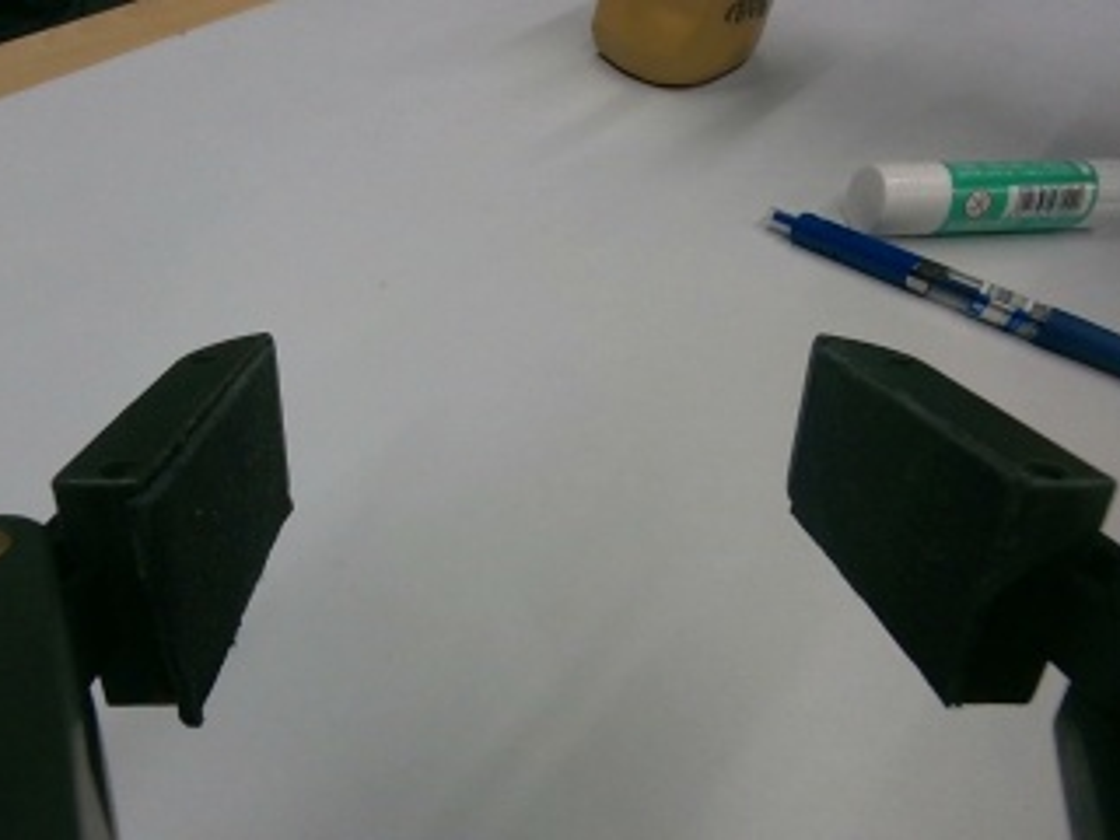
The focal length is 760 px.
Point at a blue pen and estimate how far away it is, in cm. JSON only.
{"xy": [995, 302], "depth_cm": 24.9}
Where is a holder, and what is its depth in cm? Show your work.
Location: (680, 40)
Edges: (596, 43), (757, 43)
Size in the image = 757 - 596 = 161 px
True size ~ 7.3 cm
Distance from the camera = focal length * true size / size in the image = 760 * 7.3 / 161 = 34.5 cm
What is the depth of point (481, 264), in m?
0.266
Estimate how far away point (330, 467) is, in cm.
20.9
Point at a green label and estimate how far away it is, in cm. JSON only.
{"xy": [992, 194], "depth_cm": 26.8}
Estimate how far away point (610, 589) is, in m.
0.187
